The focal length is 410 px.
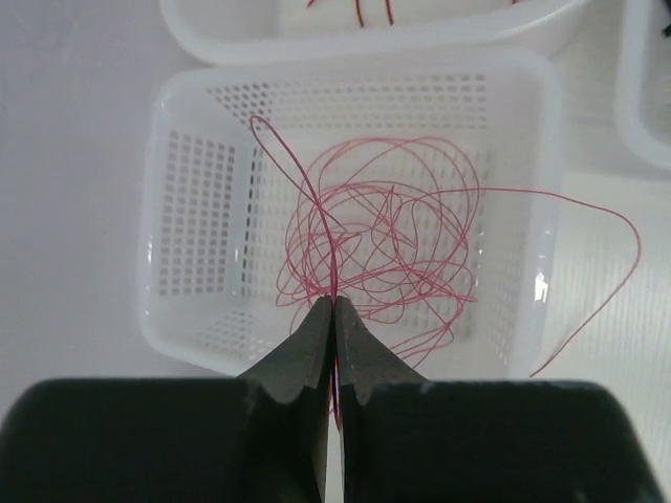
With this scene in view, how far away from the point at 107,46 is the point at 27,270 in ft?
0.645

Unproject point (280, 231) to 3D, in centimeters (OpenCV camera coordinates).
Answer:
(-6.3, -3.0, 45.2)

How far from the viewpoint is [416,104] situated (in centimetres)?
34.4

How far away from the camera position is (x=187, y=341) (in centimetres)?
39.2

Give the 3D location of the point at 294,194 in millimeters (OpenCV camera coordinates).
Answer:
(-47, -69, 444)

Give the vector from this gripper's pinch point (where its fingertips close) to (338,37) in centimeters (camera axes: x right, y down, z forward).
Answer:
(0.2, -16.3, 12.0)

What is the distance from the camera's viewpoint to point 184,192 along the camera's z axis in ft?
1.366

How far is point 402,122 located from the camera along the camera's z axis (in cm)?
38.0

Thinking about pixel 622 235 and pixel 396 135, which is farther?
pixel 396 135

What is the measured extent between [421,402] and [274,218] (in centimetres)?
43.4

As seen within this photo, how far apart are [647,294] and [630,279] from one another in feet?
0.055

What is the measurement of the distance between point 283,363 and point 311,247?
0.353 meters

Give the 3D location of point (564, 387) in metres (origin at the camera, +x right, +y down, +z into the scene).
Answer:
(0.019, 0.011, 0.033)

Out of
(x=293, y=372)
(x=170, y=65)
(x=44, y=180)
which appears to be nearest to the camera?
(x=293, y=372)

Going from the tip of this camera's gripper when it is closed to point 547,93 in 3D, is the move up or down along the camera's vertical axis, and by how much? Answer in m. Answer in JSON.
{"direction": "up", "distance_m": 0.120}

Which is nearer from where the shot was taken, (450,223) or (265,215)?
(450,223)

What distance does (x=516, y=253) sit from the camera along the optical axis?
28.6 centimetres

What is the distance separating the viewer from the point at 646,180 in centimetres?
32.2

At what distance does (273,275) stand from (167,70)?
231 millimetres

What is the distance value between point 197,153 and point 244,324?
18.4cm

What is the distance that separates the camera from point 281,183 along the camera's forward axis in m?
0.451

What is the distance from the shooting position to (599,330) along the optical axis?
33.8cm

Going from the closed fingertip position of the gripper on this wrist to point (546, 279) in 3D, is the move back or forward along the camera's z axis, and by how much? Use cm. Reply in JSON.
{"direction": "forward", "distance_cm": 11.0}

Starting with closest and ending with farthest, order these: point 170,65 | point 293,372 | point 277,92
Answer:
1. point 293,372
2. point 277,92
3. point 170,65

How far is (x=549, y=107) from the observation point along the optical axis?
0.838 ft

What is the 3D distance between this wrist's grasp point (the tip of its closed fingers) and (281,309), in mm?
313

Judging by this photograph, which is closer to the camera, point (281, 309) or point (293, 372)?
point (293, 372)
